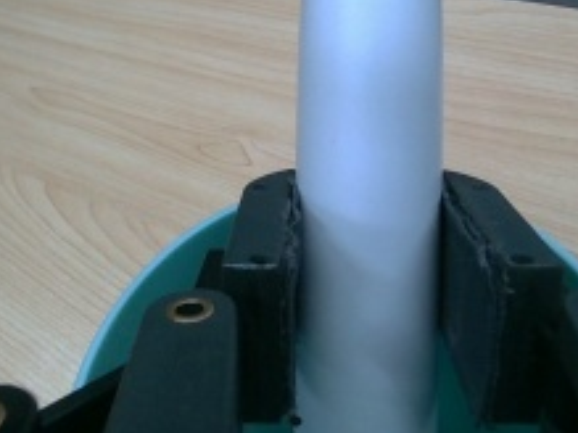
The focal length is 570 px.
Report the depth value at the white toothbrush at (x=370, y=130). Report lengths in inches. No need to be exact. about 3 in
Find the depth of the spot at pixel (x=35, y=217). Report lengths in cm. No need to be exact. about 26 cm
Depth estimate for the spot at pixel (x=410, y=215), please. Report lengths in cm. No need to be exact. about 9 cm
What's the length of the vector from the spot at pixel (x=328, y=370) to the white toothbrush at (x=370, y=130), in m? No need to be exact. about 0.04 m
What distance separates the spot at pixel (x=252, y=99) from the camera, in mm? about 299 mm
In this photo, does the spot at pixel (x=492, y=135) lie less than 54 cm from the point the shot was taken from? yes
